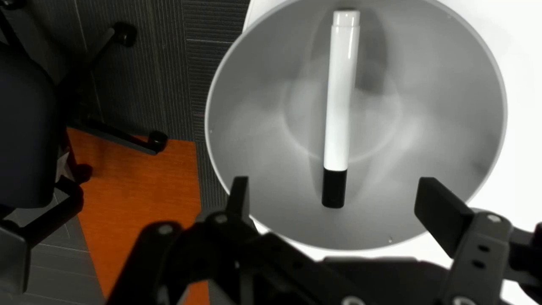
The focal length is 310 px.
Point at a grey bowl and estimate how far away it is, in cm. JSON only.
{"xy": [258, 136], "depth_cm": 22.9}
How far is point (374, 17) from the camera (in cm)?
18.8
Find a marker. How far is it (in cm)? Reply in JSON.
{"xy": [340, 98], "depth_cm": 20.8}
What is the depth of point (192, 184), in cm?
118.2
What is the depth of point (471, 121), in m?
0.187
